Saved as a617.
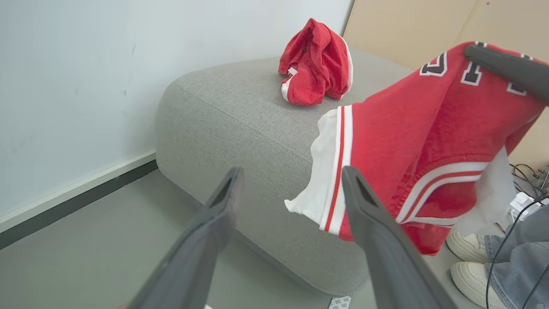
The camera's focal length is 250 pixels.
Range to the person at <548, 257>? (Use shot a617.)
0.487 metres
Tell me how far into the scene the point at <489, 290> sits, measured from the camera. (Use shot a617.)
0.564 metres
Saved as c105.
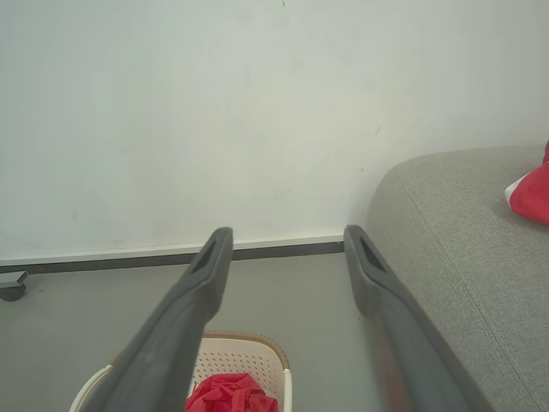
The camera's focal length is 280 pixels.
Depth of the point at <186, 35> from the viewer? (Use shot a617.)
0.645 metres
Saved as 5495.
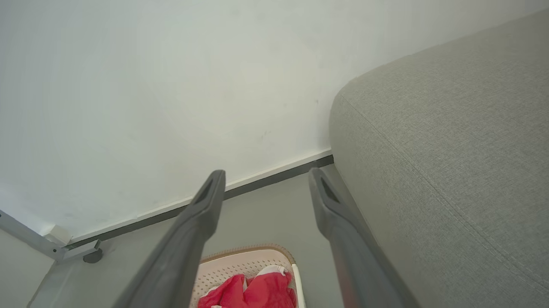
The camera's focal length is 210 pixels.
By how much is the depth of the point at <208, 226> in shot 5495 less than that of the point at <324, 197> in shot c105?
0.625 metres
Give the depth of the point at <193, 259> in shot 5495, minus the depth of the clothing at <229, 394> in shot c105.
-0.382 metres
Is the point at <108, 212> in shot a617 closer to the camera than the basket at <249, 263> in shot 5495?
no
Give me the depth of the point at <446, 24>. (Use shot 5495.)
0.542 metres
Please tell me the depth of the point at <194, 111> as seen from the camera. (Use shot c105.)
0.636 metres
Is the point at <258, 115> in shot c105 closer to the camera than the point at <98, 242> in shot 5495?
yes
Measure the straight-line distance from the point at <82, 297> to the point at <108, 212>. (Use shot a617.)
0.206 metres
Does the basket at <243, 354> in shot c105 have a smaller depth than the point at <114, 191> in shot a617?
yes
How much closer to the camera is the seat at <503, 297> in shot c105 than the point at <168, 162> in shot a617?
0.313 metres
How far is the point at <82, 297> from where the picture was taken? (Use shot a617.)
0.443 metres
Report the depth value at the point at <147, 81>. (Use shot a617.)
0.608 metres
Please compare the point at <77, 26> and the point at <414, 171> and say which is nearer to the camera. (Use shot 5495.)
the point at <414, 171>
